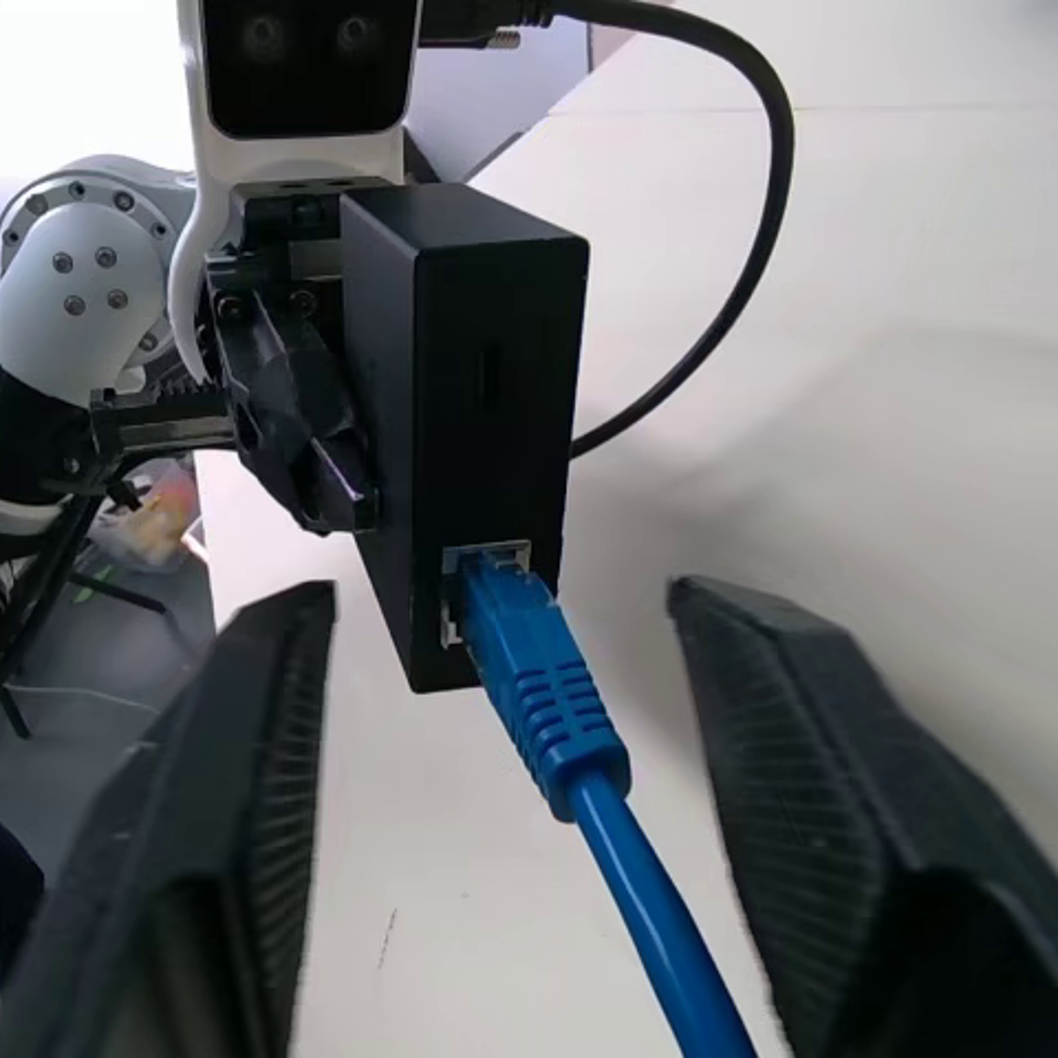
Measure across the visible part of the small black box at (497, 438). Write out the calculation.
Actual size ≈ 2.9 cm
Endpoints: (371, 438), (569, 438)
Size in pixels = 569 - 371 = 198 px
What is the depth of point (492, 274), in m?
0.11
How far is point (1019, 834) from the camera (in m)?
0.06
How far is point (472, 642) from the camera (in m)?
0.12
